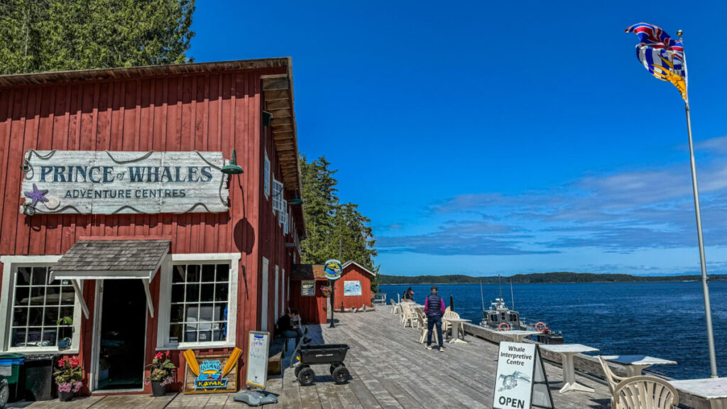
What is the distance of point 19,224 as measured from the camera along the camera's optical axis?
857cm

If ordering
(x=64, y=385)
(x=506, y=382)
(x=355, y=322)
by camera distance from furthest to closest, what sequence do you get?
(x=355, y=322) > (x=64, y=385) > (x=506, y=382)

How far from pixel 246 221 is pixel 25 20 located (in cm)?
2160

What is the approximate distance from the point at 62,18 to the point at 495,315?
117 ft

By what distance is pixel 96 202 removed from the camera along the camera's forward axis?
866 cm

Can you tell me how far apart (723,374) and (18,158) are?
33995 mm

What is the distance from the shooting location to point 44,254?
8.45 m

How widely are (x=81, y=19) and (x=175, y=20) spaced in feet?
14.9

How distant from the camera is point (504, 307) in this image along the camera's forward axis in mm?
40844

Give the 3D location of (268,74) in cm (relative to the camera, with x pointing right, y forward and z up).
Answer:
(-191, 923, 260)

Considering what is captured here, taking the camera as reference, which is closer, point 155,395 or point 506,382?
point 506,382

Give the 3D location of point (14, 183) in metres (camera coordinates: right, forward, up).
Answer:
(-6.59, 8.73, 0.40)

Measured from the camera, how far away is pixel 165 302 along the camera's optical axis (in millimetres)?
8422

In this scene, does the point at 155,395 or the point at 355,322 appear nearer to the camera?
the point at 155,395

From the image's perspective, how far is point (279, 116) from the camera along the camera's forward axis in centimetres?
1124

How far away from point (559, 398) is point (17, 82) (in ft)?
37.2

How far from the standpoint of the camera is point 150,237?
8641 mm

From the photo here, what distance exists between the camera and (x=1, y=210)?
28.3ft

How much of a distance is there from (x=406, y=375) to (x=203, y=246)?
15.7 ft

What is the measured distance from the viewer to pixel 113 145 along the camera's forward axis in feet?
29.3

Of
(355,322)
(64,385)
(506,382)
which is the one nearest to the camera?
(506,382)

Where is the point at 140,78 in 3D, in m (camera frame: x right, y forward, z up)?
(-4.39, 9.12, 2.49)
